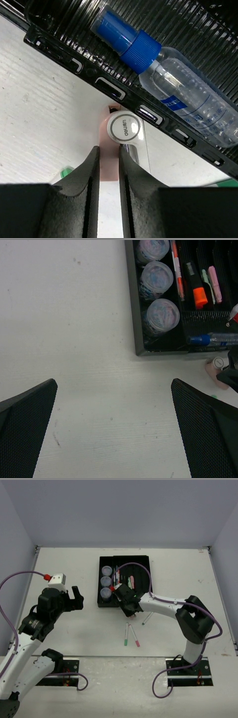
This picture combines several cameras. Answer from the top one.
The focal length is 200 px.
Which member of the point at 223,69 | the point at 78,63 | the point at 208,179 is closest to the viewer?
the point at 78,63

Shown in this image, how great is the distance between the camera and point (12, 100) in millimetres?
148

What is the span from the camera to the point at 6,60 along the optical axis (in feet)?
0.450

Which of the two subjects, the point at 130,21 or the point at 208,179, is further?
the point at 208,179

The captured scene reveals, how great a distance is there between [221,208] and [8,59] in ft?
0.499

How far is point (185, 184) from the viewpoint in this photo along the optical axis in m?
0.203

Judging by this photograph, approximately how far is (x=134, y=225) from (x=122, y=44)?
9.5cm

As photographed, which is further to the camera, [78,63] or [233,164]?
[233,164]

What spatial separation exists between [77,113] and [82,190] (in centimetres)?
10.0

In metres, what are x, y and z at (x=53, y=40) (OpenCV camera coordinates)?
(-0.031, -0.037, 0.093)

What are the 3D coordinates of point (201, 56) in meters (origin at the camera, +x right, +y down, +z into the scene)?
(0.061, -0.045, 0.148)

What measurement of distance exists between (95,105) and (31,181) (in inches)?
3.70

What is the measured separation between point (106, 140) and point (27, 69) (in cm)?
7.7

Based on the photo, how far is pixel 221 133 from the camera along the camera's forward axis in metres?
0.142

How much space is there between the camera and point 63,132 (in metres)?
0.164

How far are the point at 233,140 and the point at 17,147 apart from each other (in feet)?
0.555

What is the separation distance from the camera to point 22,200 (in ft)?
0.103

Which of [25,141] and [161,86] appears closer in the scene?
[161,86]

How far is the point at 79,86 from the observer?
0.497 ft

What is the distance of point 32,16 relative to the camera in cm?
8.7

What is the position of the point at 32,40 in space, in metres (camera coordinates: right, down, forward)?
(-0.040, -0.036, 0.090)

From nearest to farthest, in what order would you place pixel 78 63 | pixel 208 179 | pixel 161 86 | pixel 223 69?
pixel 78 63
pixel 161 86
pixel 223 69
pixel 208 179

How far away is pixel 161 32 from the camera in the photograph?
0.138 m
